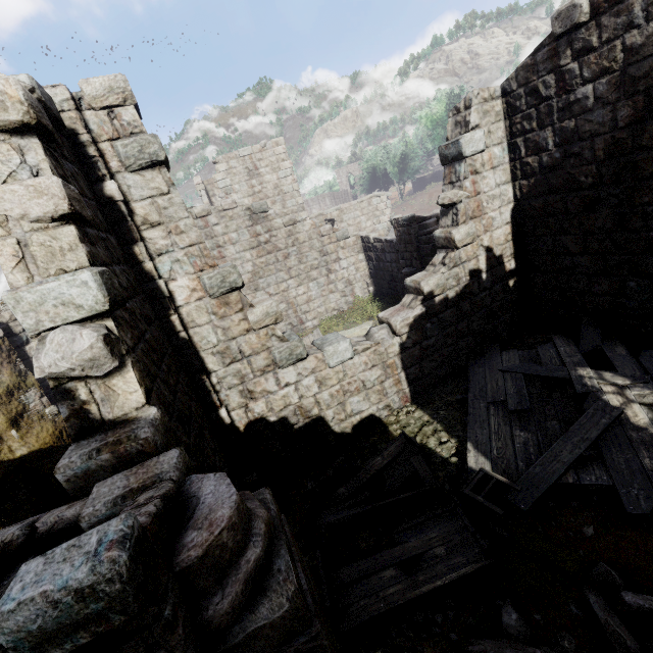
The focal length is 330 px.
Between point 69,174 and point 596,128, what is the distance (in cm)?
891

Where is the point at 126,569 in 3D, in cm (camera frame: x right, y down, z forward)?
(-80, 97, 129)

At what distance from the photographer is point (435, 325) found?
323 inches

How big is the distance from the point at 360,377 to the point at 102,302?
18.4 ft

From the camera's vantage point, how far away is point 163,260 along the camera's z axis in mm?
5848

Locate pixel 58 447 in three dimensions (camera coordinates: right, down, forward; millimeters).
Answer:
(-8677, 3917, 10578)

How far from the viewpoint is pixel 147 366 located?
3.81m

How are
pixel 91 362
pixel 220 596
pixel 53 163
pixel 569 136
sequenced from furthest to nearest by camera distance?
pixel 569 136
pixel 53 163
pixel 91 362
pixel 220 596

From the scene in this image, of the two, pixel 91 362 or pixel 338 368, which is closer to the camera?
pixel 91 362

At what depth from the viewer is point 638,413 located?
548 centimetres

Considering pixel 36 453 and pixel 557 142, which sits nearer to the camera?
pixel 557 142

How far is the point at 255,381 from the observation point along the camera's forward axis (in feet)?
22.4

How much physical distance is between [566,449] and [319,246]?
43.5 ft

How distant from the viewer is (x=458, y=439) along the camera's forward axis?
6.74 m

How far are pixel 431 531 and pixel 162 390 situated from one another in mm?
4372

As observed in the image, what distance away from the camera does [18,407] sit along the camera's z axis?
386 inches

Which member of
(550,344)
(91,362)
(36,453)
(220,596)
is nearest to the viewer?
(220,596)

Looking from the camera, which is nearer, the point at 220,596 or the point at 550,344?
the point at 220,596

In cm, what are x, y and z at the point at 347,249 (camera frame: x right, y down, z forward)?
(108, -398, 1688)

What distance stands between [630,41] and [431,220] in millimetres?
6675

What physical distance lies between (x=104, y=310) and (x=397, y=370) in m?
6.37

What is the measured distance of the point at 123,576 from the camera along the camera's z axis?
1283 millimetres

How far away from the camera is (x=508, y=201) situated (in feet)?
27.4
